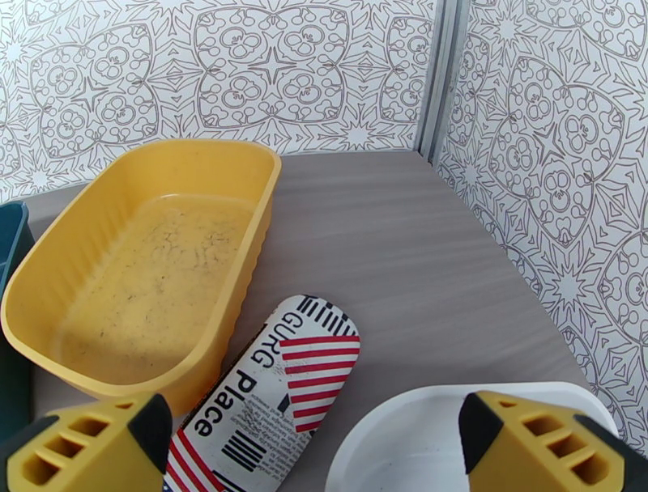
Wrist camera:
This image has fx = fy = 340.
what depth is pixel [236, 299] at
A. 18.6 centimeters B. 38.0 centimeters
A. 18.6 centimeters
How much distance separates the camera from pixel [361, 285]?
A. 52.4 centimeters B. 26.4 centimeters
B. 26.4 centimeters
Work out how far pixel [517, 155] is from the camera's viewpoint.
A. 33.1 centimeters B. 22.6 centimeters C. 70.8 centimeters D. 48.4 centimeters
A. 33.1 centimeters
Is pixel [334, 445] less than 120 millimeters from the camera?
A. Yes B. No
B. No
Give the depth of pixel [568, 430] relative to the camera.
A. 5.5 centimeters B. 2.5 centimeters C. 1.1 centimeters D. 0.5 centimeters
A. 5.5 centimeters
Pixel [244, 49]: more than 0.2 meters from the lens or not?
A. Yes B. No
A. Yes
